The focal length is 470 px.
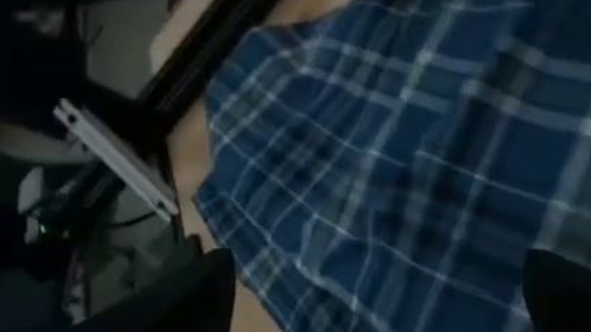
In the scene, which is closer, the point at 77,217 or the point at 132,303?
the point at 132,303

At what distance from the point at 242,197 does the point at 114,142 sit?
0.245 meters

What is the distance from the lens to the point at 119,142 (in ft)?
1.521

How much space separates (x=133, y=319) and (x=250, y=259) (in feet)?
0.636

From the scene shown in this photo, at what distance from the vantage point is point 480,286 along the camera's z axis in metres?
0.162

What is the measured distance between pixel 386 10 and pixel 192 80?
288mm

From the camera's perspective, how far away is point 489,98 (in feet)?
0.577

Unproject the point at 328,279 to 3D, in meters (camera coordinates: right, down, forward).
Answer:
(0.015, 0.050, 0.202)

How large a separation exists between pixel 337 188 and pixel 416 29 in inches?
3.40

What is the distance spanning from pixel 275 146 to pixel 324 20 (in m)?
0.088

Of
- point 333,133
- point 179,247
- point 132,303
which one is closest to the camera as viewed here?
point 132,303

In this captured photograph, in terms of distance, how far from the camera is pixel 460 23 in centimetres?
19.7

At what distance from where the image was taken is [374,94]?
0.234 metres

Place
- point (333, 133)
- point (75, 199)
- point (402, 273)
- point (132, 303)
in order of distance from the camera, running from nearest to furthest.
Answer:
1. point (132, 303)
2. point (402, 273)
3. point (333, 133)
4. point (75, 199)

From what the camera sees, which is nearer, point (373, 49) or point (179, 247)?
point (373, 49)

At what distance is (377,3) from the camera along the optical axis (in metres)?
0.253

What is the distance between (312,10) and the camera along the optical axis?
41.1 cm

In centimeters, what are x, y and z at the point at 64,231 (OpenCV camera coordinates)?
(-27.9, 8.1, 59.0)

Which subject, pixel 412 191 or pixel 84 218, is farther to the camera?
pixel 84 218

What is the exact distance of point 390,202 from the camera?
0.187m

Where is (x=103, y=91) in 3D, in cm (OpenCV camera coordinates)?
(-18.5, -7.1, 47.3)

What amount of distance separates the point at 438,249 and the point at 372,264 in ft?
0.092

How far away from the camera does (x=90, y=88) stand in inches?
18.36
